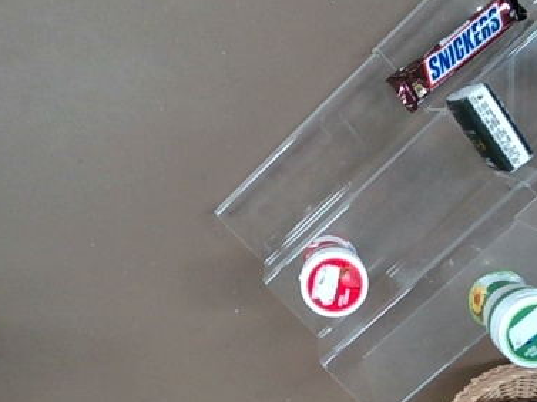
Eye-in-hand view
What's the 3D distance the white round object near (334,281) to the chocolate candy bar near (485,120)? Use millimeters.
roughly 157 mm
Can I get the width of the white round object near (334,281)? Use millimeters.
It's about 49 mm across.
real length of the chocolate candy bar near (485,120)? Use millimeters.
Somewhere around 69 mm.
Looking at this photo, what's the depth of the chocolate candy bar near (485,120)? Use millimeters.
403 mm.
